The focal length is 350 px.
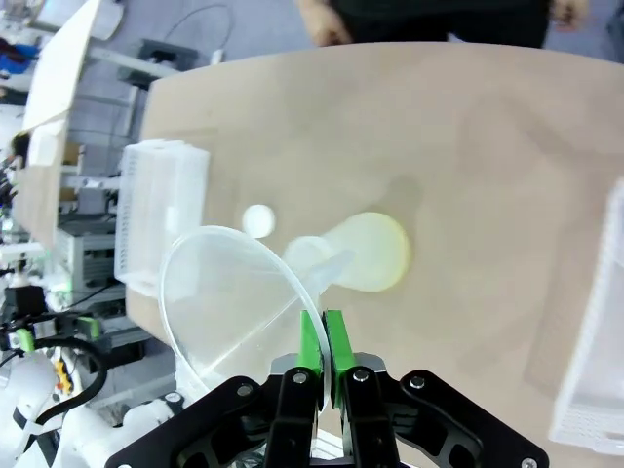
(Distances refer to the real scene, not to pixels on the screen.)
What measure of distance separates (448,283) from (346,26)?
47.3 centimetres

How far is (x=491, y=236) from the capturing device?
15.17 inches

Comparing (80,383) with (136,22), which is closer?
(80,383)

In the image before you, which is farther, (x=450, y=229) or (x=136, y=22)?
(x=136, y=22)

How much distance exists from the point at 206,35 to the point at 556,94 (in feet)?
7.07

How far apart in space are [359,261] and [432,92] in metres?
0.25

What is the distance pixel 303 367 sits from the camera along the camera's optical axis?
10.4 centimetres

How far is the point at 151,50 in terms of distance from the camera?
1.72m

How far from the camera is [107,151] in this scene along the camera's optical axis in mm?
2569

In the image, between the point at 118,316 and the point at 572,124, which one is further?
the point at 118,316

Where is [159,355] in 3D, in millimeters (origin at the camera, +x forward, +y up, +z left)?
(2186, -805, 1070)

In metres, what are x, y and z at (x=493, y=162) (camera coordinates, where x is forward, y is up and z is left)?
(0.381, 0.092, -0.216)

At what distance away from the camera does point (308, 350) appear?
0.384ft

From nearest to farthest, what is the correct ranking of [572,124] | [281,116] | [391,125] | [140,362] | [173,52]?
[572,124], [391,125], [281,116], [173,52], [140,362]

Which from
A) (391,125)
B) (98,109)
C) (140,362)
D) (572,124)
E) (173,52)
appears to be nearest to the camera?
(572,124)

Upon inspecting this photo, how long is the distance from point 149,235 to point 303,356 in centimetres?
73.0

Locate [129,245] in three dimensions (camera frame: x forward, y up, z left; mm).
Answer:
(719, -14, 416)

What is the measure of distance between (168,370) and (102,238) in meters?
1.06

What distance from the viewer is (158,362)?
2.19 m

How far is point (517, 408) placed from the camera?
0.36 m

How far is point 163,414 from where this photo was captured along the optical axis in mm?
688

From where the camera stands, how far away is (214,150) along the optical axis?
0.62 meters

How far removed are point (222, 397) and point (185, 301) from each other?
0.10 m
